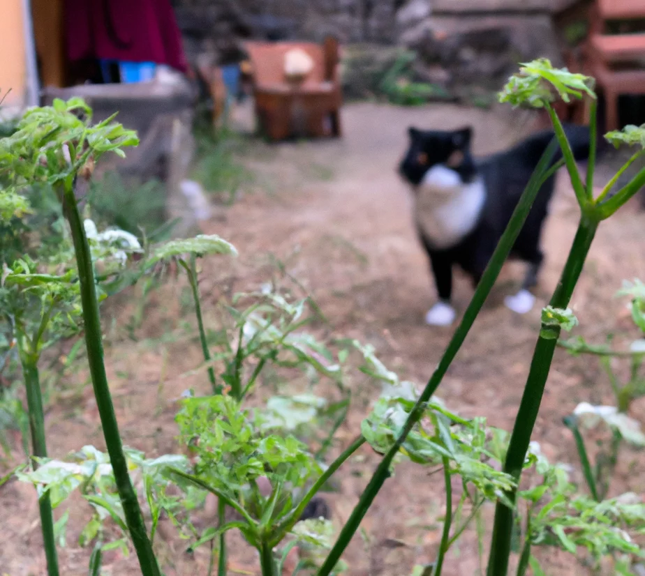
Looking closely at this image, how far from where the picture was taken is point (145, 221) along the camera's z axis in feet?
3.73

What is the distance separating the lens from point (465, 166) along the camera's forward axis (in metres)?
1.34

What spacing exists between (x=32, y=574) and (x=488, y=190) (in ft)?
3.64

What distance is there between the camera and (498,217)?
138 centimetres

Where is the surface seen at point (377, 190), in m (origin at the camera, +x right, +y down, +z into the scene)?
(0.21, -0.37, 2.44)

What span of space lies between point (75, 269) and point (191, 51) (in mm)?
4589

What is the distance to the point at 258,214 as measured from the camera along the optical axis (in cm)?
209

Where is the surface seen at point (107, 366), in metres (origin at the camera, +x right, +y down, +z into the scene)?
(-0.28, 0.10, 0.83)

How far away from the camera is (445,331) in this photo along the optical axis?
1408mm

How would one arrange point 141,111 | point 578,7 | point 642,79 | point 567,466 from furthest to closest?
1. point 578,7
2. point 642,79
3. point 141,111
4. point 567,466

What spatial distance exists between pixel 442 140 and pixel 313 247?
0.58 metres

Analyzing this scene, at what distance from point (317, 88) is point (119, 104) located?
201 centimetres

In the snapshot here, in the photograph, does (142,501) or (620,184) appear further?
(142,501)

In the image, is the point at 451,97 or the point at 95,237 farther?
the point at 451,97

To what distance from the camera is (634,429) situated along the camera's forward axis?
26.4 inches

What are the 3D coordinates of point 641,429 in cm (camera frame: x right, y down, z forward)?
(50, 22, 99)

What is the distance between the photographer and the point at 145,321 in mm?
1079

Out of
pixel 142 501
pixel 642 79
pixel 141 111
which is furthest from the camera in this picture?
pixel 642 79

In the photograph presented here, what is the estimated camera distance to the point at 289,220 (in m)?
2.05

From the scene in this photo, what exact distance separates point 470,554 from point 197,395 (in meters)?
0.39

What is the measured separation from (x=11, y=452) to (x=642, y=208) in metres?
1.88

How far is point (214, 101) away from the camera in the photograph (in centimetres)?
311

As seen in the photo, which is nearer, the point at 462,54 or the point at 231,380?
the point at 231,380
